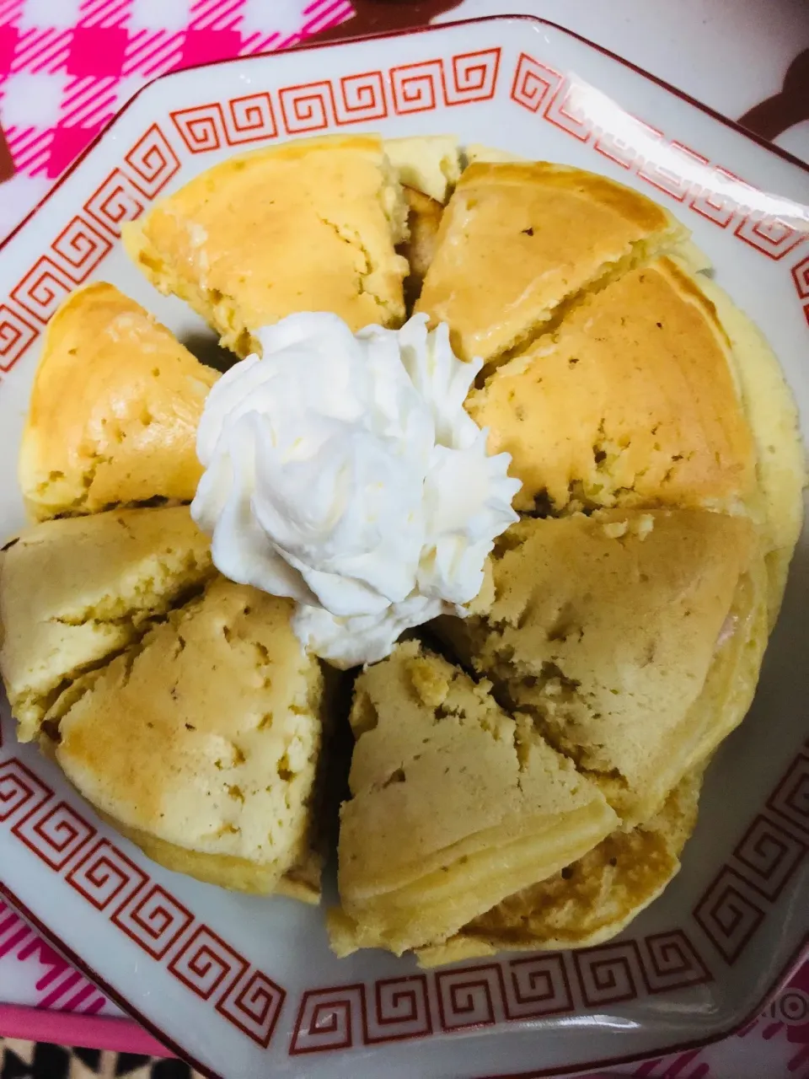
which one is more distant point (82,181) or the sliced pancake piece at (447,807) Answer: Point (82,181), it's more distant.
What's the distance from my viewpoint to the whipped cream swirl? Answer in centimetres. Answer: The whipped cream swirl sits about 19.7 centimeters away.
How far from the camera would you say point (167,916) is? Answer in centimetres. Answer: 24.1 centimeters.
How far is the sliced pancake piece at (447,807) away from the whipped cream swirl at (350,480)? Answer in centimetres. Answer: My estimate is 6.2 centimeters.
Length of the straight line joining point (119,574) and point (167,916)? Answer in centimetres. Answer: Close to 7.4 centimeters.
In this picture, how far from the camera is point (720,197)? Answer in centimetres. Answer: Depth: 25.9 centimeters.
